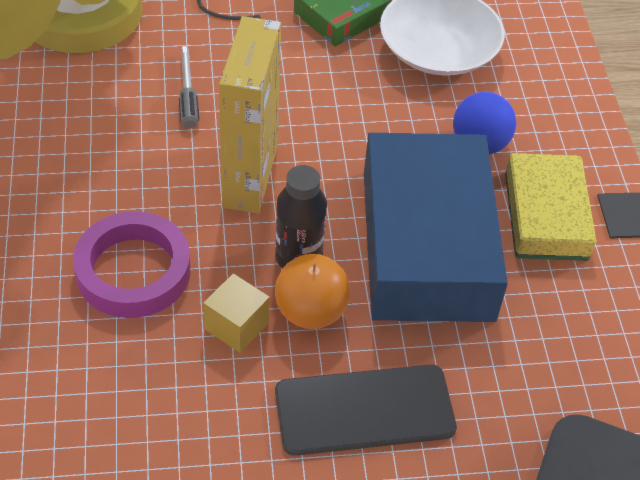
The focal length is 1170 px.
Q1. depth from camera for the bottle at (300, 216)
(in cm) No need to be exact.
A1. 104

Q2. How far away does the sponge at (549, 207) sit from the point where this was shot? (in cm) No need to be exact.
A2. 113

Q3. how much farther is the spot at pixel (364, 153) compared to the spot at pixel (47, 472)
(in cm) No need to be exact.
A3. 24

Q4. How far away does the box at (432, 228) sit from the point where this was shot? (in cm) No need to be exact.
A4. 107

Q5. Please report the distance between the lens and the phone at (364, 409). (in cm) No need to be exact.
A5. 101

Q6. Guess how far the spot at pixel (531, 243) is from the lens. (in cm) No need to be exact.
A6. 111

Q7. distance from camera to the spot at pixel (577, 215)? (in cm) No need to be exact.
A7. 113

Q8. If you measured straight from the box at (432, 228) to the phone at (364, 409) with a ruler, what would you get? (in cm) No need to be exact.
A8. 18

